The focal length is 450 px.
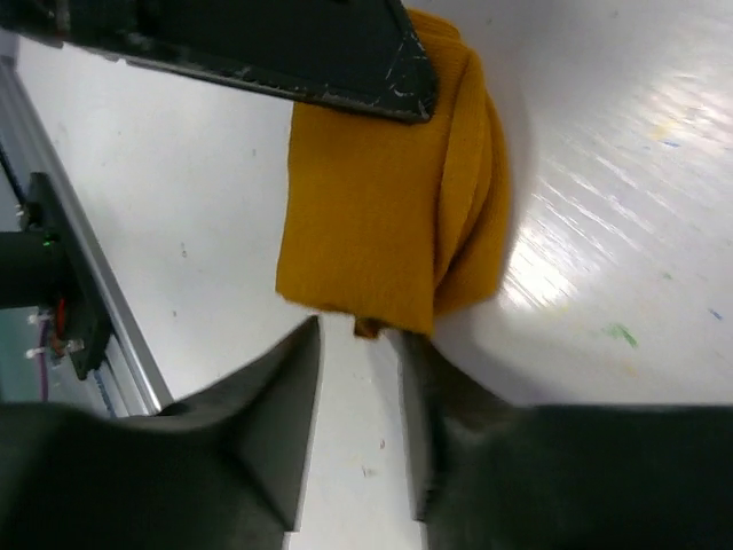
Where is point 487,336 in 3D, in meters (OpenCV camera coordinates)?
(0.035, 0.020, 0.141)

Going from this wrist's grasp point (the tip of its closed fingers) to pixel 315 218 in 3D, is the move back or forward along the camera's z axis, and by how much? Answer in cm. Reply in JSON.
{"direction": "back", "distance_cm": 1.9}

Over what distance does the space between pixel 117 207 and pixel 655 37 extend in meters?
0.33

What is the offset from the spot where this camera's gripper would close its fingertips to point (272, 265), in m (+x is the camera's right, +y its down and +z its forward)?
(-0.043, -0.022, 0.059)

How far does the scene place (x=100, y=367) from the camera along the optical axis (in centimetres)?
35.5

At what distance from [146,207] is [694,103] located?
0.29 metres

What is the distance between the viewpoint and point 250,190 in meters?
0.22

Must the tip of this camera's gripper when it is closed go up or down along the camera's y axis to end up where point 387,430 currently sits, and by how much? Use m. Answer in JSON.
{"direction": "down", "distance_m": 0.041}

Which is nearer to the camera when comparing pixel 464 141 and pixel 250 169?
pixel 464 141

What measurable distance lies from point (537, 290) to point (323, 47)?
8.6 centimetres

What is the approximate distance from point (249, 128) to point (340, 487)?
16.7 centimetres

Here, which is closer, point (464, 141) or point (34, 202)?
point (464, 141)

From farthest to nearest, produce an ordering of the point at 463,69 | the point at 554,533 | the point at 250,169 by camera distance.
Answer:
the point at 250,169, the point at 463,69, the point at 554,533

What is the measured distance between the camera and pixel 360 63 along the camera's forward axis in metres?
0.11

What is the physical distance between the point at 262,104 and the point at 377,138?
0.10m

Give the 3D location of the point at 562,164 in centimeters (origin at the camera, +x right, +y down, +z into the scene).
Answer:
(5.1, -3.0, 12.3)

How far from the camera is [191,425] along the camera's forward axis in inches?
2.45

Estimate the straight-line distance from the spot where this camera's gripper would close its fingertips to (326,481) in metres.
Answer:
0.09

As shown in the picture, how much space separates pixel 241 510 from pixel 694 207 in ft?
0.37

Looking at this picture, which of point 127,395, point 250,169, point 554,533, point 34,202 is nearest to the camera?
point 554,533

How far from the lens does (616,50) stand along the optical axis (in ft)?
0.37

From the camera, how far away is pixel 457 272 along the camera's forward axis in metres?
0.14

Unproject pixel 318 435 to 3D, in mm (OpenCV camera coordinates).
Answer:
(-25, 71, 194)

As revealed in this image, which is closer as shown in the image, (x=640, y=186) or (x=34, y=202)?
(x=640, y=186)

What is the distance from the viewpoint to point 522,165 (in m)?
0.13

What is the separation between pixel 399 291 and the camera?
126 millimetres

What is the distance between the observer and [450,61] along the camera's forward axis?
4.97 inches
